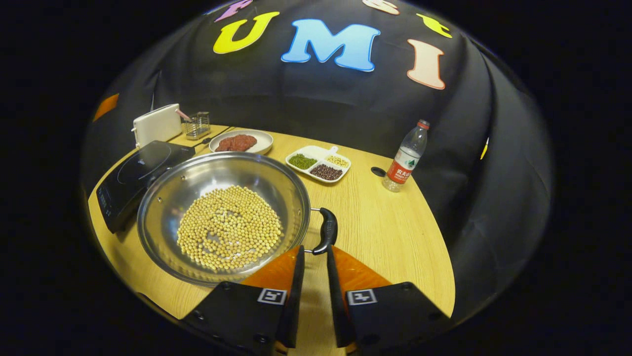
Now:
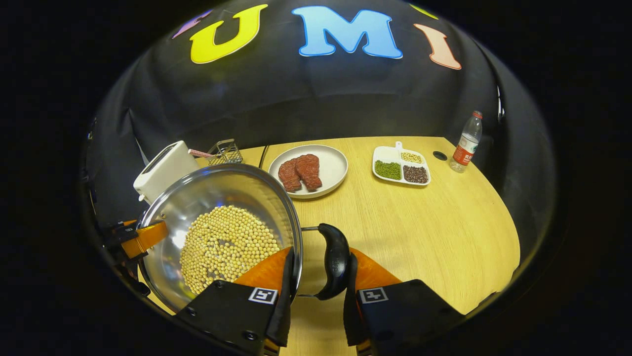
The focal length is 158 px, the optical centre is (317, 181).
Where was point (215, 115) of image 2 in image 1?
[210, 94]
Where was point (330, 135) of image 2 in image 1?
[284, 131]
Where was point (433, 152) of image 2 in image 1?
[372, 167]
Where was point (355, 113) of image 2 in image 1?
[310, 117]
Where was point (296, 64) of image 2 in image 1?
[276, 67]
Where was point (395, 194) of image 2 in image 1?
hidden
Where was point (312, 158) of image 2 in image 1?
[250, 138]
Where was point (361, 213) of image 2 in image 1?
hidden
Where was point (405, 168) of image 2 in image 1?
[320, 165]
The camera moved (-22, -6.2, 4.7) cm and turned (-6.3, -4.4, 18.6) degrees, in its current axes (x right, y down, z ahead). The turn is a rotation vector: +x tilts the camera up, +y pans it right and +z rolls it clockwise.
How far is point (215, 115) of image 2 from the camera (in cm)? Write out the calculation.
Match in image 1: (210, 94)
Lens distortion: too large to triangulate
Depth: about 47.3 cm
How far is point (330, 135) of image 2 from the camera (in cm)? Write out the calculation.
Match in image 1: (284, 131)
Lens distortion: too large to triangulate
Depth: about 55.9 cm
